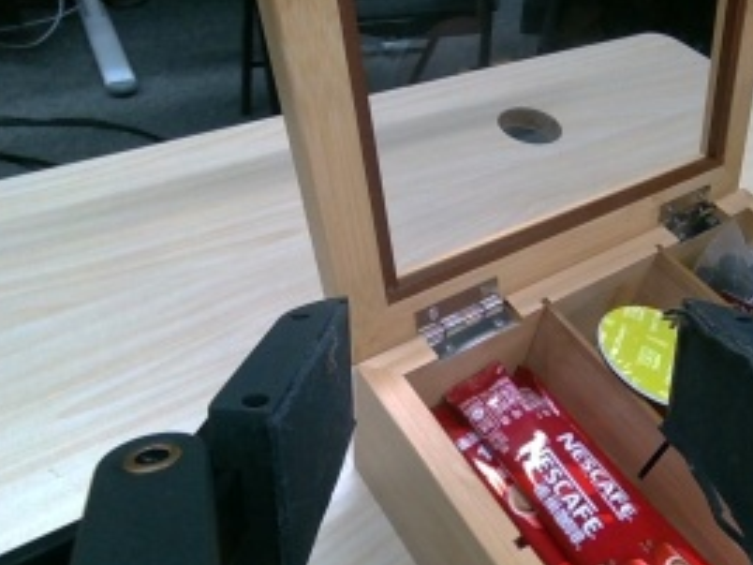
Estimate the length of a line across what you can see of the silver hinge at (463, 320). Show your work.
Real size: about 1.8 cm
Opposite edges: (453, 298), (474, 341)
Size in the image = sqrt((474 - 453)^2 + (341 - 298)^2) = 48 px
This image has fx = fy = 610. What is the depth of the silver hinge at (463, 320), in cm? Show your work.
Distance from the camera = focal length * real size / size in the image = 610 * 1.8 / 48 = 22.9 cm
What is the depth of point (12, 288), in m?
0.302
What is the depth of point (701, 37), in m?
0.278
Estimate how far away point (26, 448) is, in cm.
25.0
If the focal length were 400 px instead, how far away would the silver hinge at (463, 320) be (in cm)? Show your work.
Distance from the camera = focal length * real size / size in the image = 400 * 1.8 / 48 = 15.0 cm
